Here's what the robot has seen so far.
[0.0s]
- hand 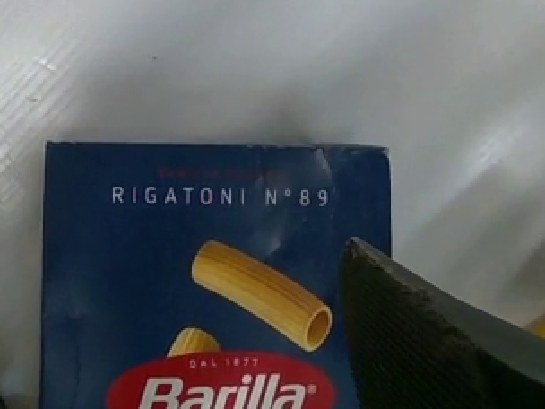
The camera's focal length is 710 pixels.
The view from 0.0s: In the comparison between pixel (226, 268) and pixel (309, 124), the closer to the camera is pixel (226, 268).
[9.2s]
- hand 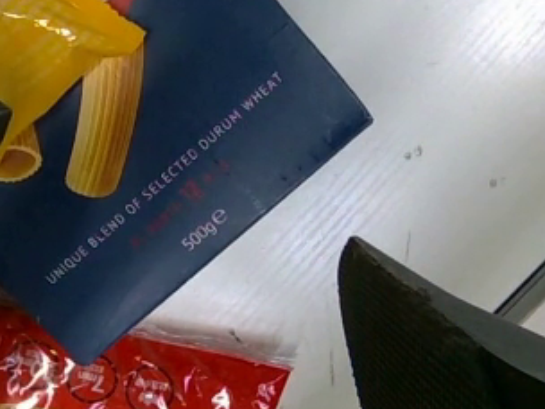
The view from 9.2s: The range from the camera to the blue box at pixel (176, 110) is 0.232 m.
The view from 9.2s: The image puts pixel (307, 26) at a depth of 0.310 m.
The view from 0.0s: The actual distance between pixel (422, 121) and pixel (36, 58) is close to 0.196 m.
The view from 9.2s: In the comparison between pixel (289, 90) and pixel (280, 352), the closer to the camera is pixel (289, 90).
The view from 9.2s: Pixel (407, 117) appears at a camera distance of 0.327 m.
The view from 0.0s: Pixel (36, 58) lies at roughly 0.319 m from the camera.
